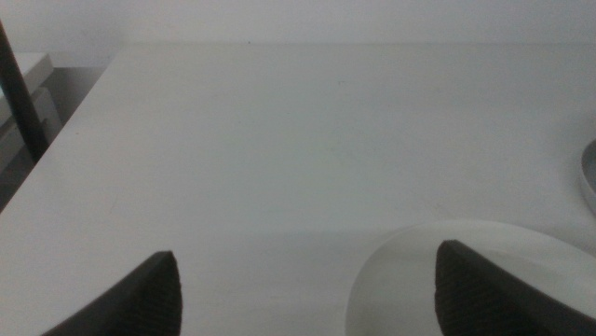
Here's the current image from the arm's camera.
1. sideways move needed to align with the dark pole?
About 25.2 cm left, I think.
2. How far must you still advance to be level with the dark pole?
27.1 cm or so.
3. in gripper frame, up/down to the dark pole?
Go 0.3 cm up.
